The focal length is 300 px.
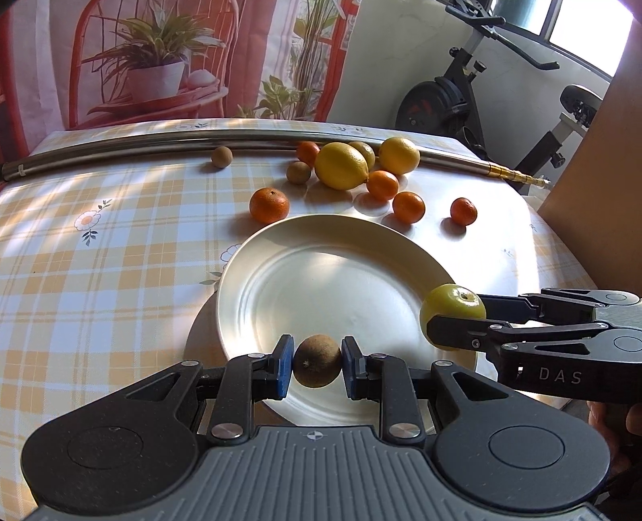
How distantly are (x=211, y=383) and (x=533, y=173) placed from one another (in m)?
1.094

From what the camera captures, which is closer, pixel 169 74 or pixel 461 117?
pixel 169 74

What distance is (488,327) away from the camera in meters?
0.140

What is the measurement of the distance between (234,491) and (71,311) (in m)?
0.222

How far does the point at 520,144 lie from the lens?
1.052 metres

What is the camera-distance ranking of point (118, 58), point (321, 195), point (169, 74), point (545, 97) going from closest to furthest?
point (321, 195) < point (118, 58) < point (169, 74) < point (545, 97)

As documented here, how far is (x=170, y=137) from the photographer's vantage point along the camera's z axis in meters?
0.329

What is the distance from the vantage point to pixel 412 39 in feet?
3.942

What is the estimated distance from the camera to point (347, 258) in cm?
27.2

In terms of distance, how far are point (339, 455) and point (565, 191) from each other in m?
0.674

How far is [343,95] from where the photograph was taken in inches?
53.79

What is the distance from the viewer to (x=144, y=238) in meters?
0.241

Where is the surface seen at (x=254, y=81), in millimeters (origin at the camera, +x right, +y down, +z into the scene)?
(-189, -518, 741)

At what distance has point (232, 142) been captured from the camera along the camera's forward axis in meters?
0.360

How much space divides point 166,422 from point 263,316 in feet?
0.497

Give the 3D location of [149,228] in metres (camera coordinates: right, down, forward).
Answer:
(-0.161, -0.031, 0.250)

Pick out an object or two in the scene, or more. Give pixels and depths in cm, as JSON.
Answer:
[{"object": "cream plate", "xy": [321, 280], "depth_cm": 24.7}, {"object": "small brown fruit", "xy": [317, 360], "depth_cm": 13.1}, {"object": "exercise bike", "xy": [462, 99], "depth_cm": 103.6}, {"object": "green fruit", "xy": [452, 307], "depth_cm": 17.8}, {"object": "long metal pole", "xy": [120, 144], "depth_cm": 30.5}]

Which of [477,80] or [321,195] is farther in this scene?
[477,80]
